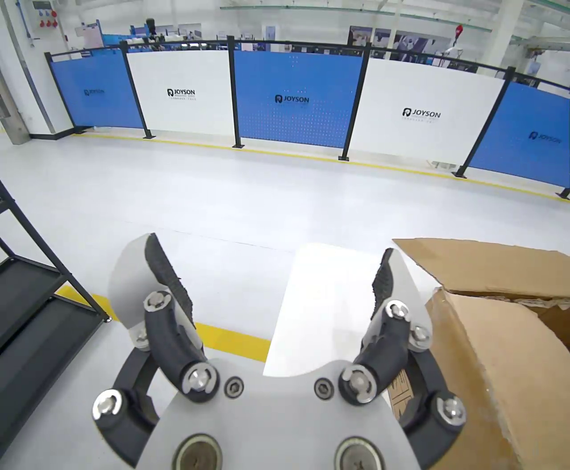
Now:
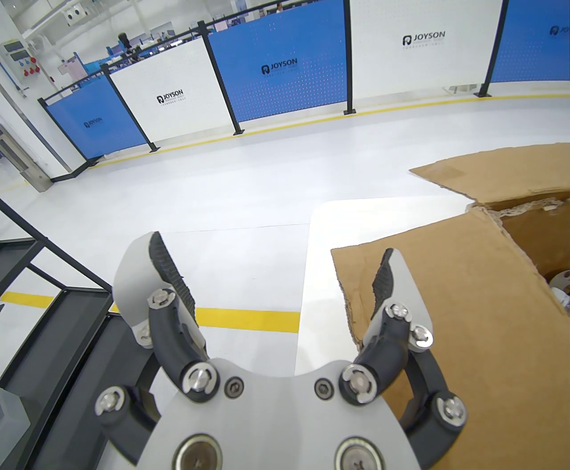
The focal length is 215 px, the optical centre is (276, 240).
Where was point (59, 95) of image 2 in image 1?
[68, 55]
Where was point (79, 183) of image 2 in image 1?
[58, 147]
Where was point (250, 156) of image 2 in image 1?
[244, 172]
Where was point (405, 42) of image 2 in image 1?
[405, 114]
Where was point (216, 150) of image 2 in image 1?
[211, 156]
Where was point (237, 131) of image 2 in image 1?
[236, 145]
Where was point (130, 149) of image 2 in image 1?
[123, 129]
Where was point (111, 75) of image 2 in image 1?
[128, 54]
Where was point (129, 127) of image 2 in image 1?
[130, 108]
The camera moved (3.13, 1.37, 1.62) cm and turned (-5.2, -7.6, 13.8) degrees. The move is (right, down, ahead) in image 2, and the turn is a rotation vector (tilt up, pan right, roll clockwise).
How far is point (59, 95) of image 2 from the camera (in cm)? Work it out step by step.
In image 1: (68, 55)
Lens distortion: too large to triangulate
Estimated depth ≈ 282.6 cm
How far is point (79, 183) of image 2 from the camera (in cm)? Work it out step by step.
In image 1: (58, 147)
Lens distortion: too large to triangulate
Estimated depth ≈ 292.3 cm
